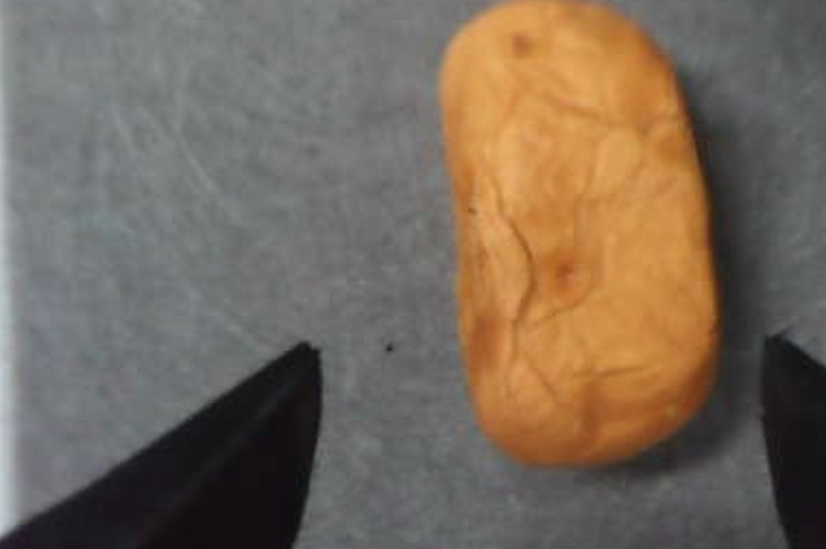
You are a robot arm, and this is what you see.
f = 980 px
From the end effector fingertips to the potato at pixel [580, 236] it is 2.1 inches.
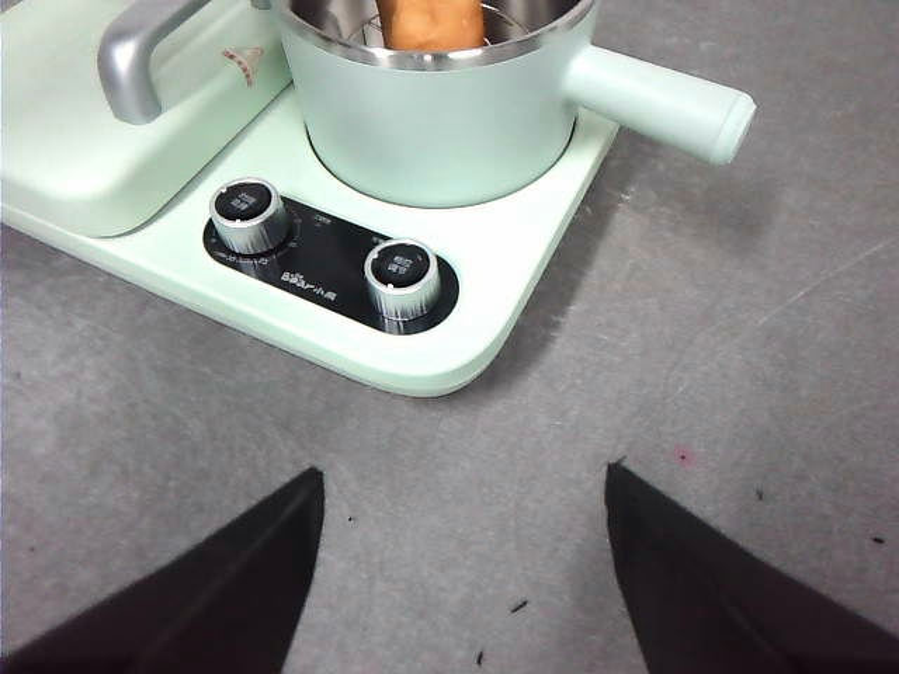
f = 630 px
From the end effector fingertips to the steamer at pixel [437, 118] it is 7.9 inches.
